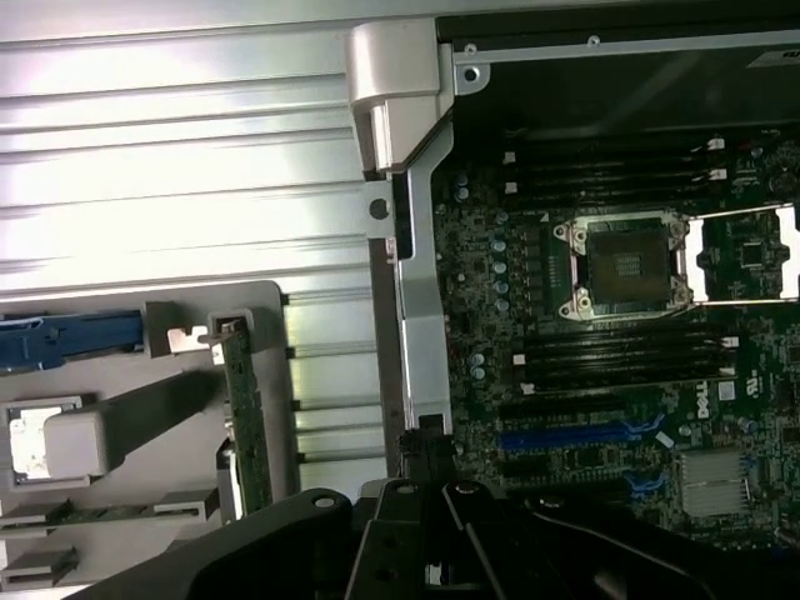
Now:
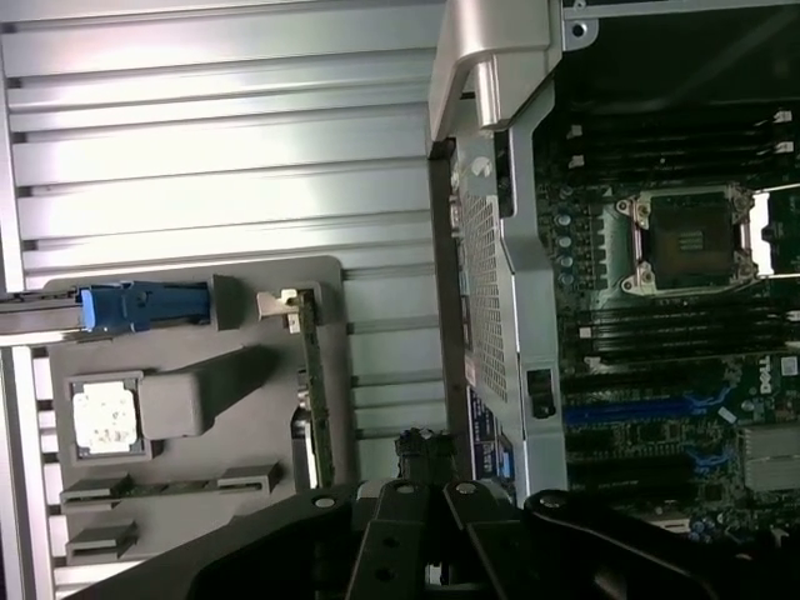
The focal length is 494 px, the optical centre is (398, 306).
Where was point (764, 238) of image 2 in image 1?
[699, 264]
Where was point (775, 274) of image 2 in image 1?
[710, 300]
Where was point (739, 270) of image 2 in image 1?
[675, 296]
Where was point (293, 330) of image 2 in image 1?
[217, 362]
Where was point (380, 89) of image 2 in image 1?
[319, 114]
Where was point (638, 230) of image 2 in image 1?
[574, 256]
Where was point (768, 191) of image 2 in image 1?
[702, 218]
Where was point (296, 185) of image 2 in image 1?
[237, 209]
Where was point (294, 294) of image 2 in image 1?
[204, 331]
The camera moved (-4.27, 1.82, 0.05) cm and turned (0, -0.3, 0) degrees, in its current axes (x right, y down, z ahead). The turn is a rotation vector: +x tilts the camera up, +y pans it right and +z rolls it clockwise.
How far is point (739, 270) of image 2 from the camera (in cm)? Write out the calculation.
Same point in image 1: (675, 296)
Lens distortion: small
Without the rotation = (675, 296) rotated by (0, 0.3, 0) degrees = (678, 296)
Disparity in x = 678 - 739 = -61 px
Pixels from centre = 678 - 398 = 280 px
Depth = (focal length × move right - pixels from centre × move ahead) / disparity = (494 × (-4.27) - 280 × 0.05) / (-61) = (-2109.38 - 14) / (-61) = -2123.38 / (-61) = 34.8 cm
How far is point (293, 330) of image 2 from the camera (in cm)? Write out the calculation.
Same point in image 1: (217, 362)
Lens distortion: small
Without the rotation = (217, 362) rotated by (0, 0.3, 0) degrees = (220, 362)
Disparity in x = 220 - 293 = -73 px
Pixels from centre = 220 - 398 = -178 px
Depth = (focal length × move right - pixels from centre × move ahead) / disparity = (494 × (-4.27) - (-178) × 0.05) / (-73) = (-2109.38 - (-8.9)) / (-73) = -2100.48 / (-73) = 28.8 cm
